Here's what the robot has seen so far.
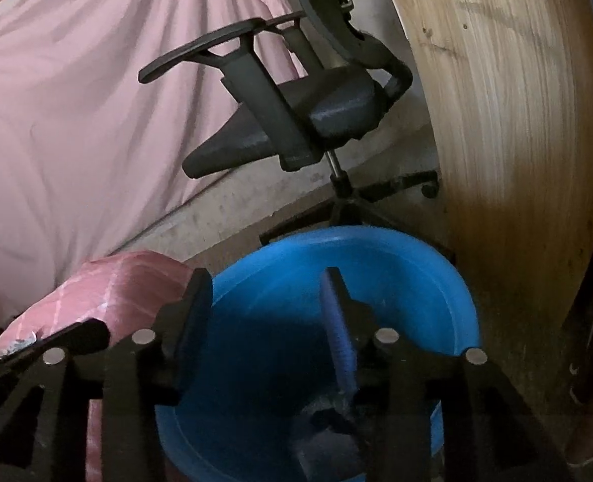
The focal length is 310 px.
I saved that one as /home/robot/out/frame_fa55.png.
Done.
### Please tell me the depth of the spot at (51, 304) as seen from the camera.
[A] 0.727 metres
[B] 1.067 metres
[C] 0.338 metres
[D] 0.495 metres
C

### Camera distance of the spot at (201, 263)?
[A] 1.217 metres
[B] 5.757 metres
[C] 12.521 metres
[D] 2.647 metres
A

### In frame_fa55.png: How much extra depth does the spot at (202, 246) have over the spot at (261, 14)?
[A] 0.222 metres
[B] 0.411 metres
B

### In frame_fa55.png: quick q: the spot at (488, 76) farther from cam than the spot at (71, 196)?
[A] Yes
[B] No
B

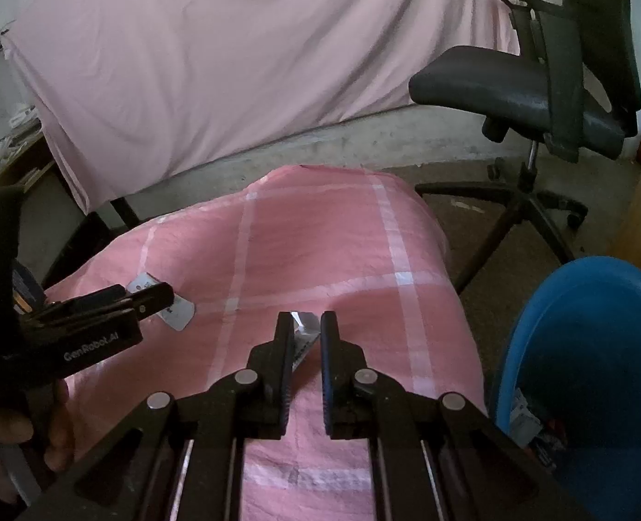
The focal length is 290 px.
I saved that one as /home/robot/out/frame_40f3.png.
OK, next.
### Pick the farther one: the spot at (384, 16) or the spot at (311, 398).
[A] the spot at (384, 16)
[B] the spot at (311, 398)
A

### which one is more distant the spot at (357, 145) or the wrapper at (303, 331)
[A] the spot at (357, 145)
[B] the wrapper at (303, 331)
A

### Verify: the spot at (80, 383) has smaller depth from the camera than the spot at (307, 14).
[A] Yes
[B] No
A

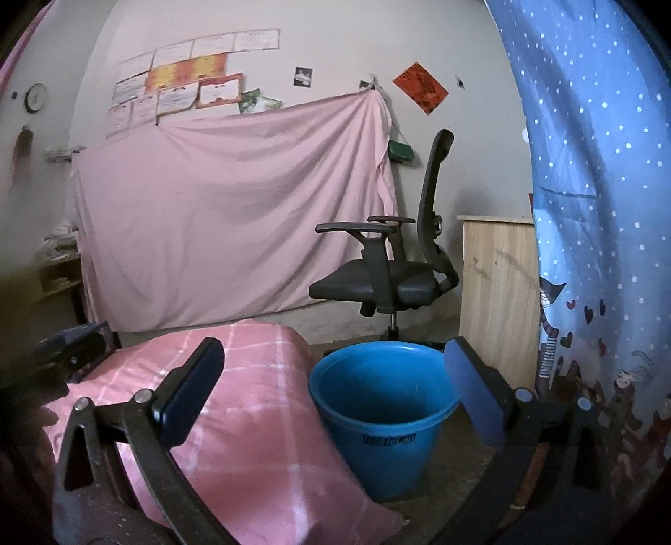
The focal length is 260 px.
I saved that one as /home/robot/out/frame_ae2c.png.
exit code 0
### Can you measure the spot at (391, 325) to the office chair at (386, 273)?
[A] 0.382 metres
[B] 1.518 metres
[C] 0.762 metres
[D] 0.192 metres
A

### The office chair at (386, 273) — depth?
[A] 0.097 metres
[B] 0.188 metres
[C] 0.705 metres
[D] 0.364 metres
C

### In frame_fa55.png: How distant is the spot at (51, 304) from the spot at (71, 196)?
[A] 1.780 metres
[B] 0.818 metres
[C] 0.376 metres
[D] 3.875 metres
B

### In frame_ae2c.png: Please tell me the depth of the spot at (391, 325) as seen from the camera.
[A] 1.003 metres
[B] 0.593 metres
A

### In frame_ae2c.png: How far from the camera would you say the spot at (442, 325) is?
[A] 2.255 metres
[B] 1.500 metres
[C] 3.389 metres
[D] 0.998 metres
B

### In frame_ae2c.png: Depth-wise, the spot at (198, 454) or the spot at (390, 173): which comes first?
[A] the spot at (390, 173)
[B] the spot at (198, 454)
B

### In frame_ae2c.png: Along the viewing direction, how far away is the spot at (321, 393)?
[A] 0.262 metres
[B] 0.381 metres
B

